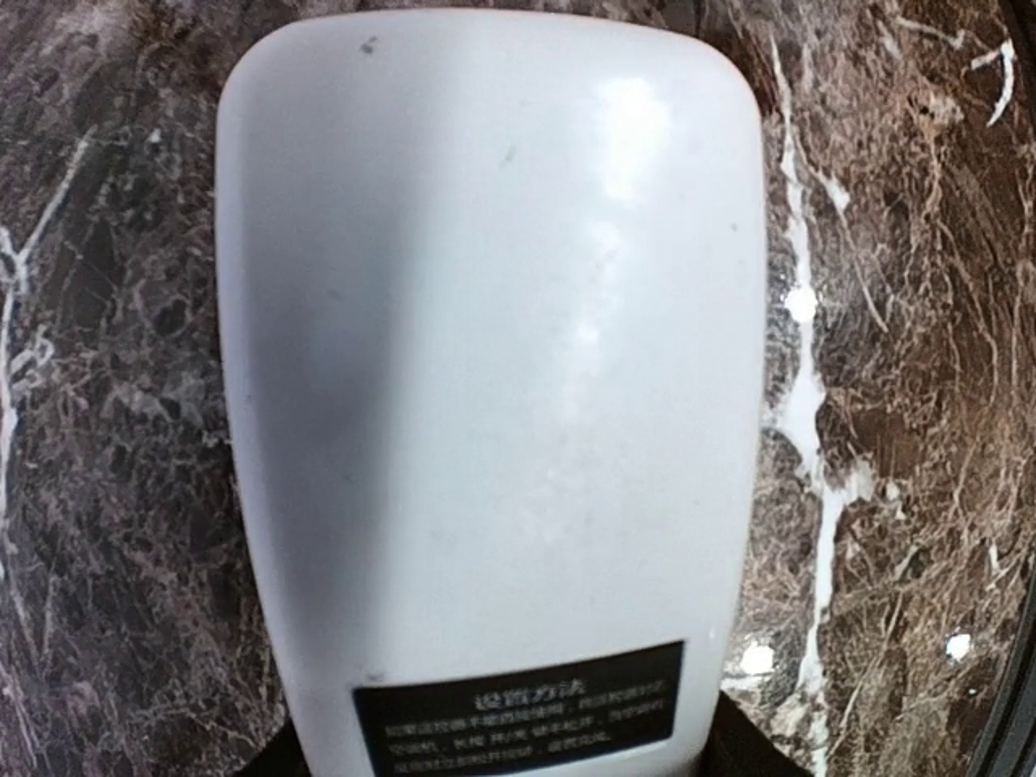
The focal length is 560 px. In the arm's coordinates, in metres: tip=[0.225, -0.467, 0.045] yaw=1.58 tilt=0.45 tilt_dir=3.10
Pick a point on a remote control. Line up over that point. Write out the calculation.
Remote control: at (488, 373)
Where the gripper would land: (514, 630)
Gap right in the image ≈ -0.003 m
Gap up in the image ≈ 0.054 m
Image right, in the arm's axes = (cos(yaw), sin(yaw)) = (cos(1.58), sin(1.58)) = (-0.009, 1.000)
Image up, in the arm's axes = (-sin(yaw), cos(yaw)) = (-1.000, -0.009)
Move = gap right × image right + gap up × image up = -0.003 × (-0.009, 1.000) + 0.054 × (-1.000, -0.009) = (-0.054, -0.003) m
Target = tip + move = (0.225, -0.467) + (-0.054, -0.003) = (0.171, -0.470) m
Distance to move = √((-0.054)² + (-0.003)²) = 0.054 m
Lined up before moving (within 0.02 m)? 0.054 ≥ 0.02, so no
